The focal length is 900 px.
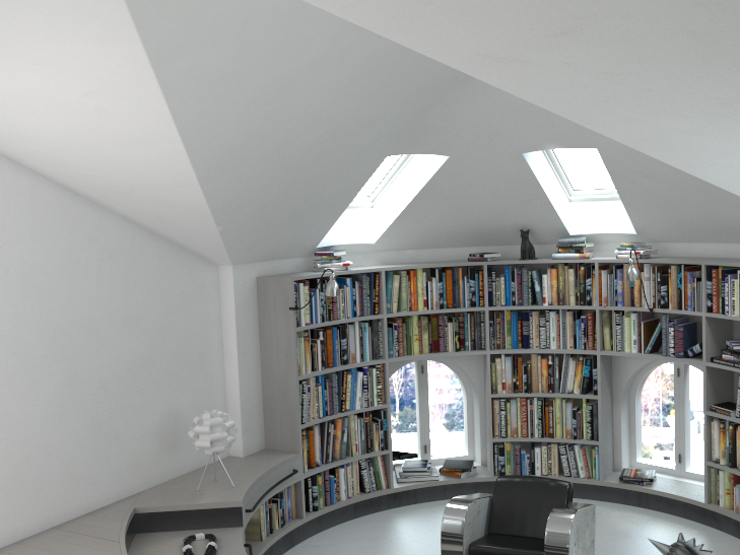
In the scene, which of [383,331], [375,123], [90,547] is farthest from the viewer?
[383,331]

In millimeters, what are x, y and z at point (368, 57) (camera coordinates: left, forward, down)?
(5, 4849, -1187)

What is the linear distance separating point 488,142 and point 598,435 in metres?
2.73

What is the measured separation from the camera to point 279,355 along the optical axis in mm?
6978

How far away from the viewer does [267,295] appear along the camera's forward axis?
275 inches

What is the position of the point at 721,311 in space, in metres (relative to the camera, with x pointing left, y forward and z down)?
(-2.63, 6.67, 0.26)

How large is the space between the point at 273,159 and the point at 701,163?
257cm

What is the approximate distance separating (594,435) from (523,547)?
7.47ft

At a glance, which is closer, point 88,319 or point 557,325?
point 88,319

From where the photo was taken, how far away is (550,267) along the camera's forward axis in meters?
7.62

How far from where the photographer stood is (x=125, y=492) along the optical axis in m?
6.07

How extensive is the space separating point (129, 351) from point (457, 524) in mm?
2445

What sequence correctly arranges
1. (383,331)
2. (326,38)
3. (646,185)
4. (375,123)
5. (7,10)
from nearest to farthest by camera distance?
1. (7,10)
2. (326,38)
3. (375,123)
4. (646,185)
5. (383,331)

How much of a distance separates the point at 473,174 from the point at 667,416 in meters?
23.0

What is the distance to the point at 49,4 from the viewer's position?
3.49 m

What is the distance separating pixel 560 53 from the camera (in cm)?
318

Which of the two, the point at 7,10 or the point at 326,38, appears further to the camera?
the point at 326,38

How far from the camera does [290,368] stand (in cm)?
693

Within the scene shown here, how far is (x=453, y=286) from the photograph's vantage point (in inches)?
304

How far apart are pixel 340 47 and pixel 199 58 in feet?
2.86

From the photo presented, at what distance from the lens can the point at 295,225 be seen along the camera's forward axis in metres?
6.74

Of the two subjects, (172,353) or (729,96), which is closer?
(729,96)

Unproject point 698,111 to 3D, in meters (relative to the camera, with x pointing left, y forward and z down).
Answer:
(-1.25, 3.40, -0.63)
